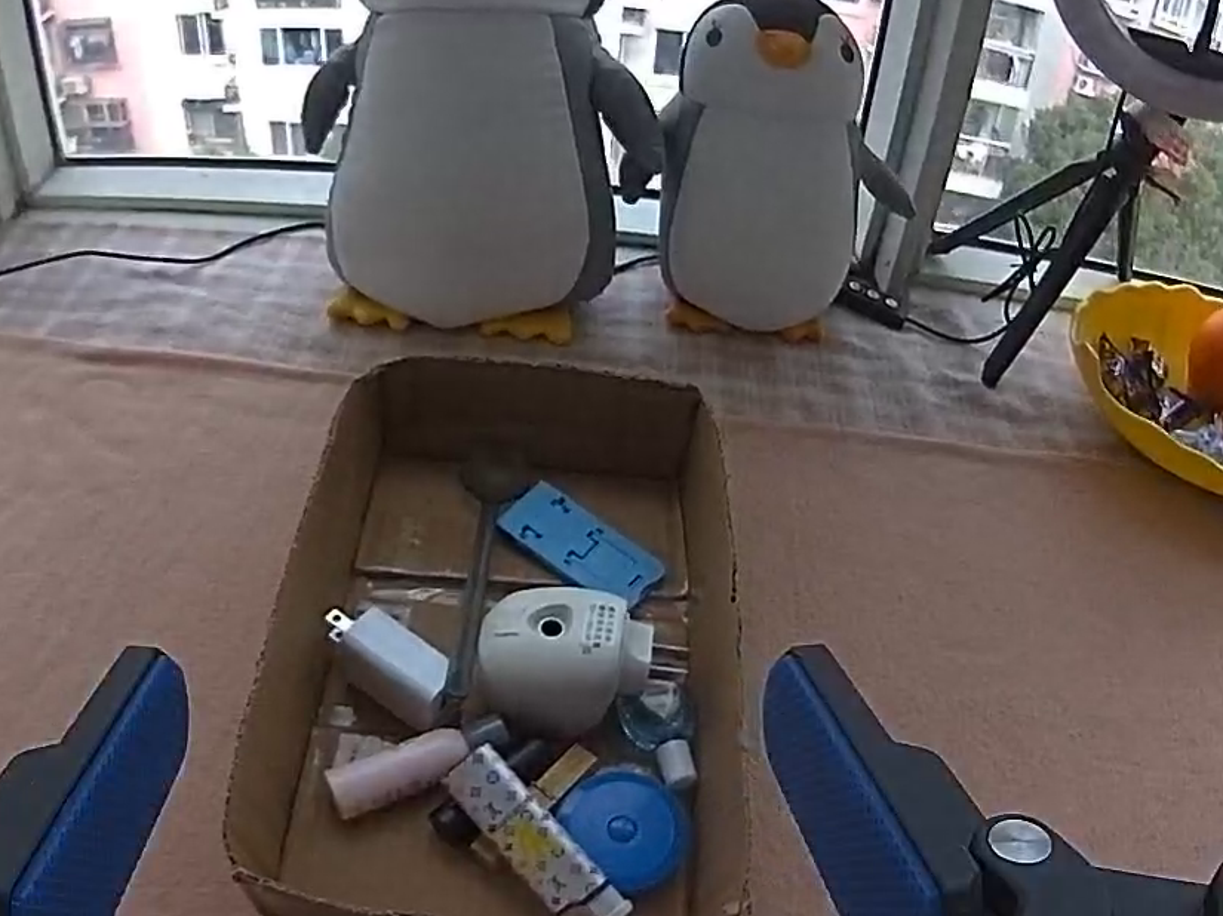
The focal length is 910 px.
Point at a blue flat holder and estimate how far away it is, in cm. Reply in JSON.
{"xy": [581, 540], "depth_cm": 41.5}
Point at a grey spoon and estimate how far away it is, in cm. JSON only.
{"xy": [482, 569], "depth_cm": 39.8}
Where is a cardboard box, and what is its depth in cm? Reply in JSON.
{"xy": [279, 658], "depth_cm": 32.2}
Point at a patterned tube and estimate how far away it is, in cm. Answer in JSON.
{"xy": [538, 835], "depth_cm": 29.1}
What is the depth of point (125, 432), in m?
0.487
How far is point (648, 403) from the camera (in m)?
0.432
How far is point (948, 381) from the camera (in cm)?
53.2
